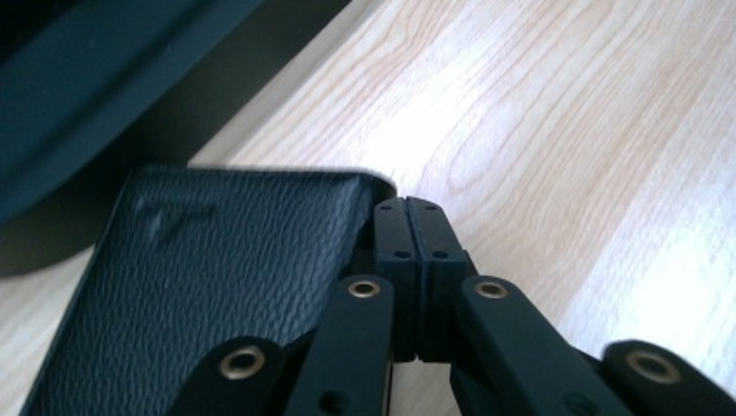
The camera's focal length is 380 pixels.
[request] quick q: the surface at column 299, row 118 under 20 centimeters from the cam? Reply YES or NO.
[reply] YES
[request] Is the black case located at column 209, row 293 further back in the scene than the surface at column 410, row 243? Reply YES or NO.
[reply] YES
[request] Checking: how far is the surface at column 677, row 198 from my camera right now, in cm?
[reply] 11.1 centimeters
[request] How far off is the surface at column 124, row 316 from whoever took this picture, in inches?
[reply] 4.2 inches
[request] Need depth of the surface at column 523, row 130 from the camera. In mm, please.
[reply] 130 millimeters
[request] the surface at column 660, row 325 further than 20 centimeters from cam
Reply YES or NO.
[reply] NO
